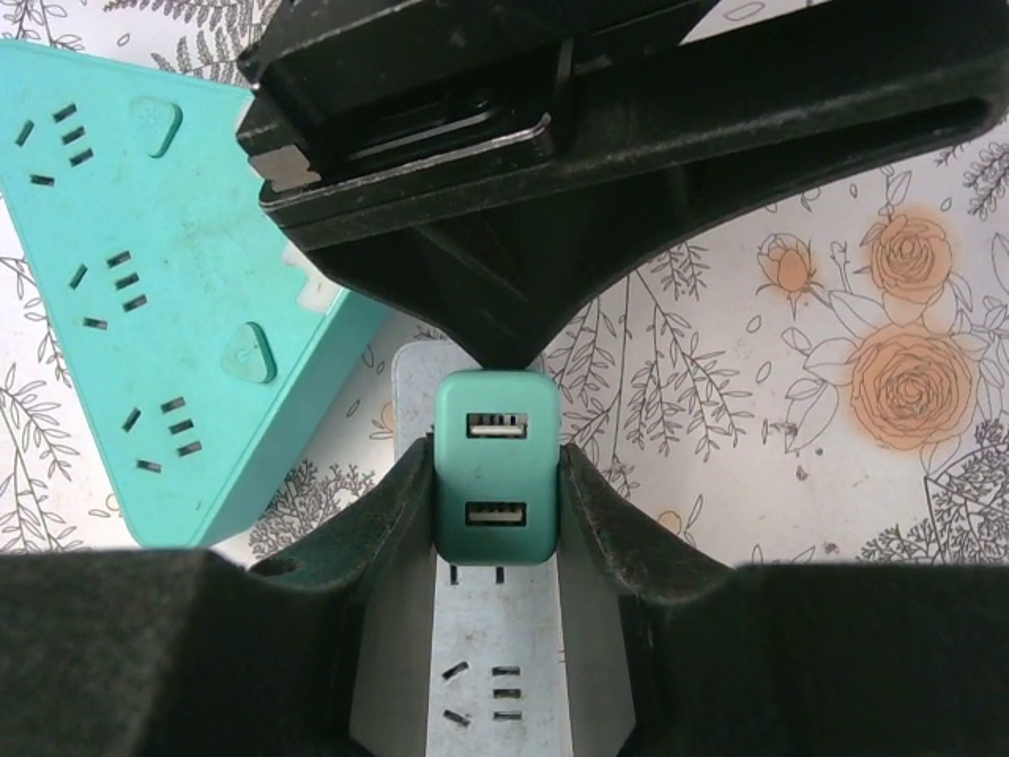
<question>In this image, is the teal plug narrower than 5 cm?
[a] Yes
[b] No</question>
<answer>[a]</answer>
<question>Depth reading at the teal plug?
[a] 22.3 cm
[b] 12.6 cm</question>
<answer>[b]</answer>
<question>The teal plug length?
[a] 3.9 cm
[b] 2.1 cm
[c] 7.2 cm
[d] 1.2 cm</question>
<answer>[a]</answer>
